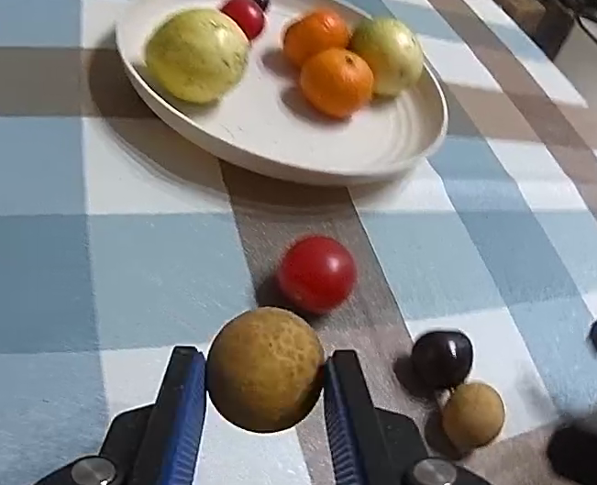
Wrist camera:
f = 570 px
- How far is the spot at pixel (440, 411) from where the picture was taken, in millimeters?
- Approx. 239 millimeters.
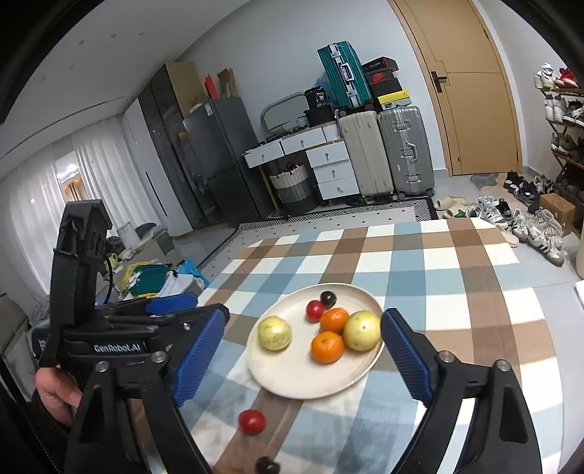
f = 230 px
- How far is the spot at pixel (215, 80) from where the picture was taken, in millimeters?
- Approx. 1985 millimeters.
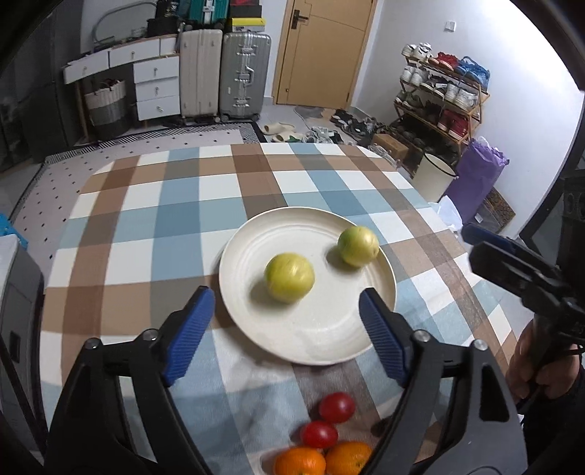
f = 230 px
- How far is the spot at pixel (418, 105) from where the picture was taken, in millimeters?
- Approx. 1406 millimeters.
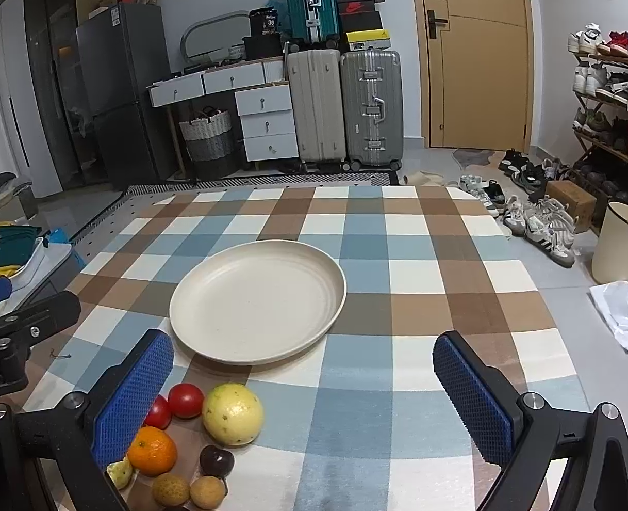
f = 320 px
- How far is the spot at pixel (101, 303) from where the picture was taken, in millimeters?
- Approx. 363 millimeters.
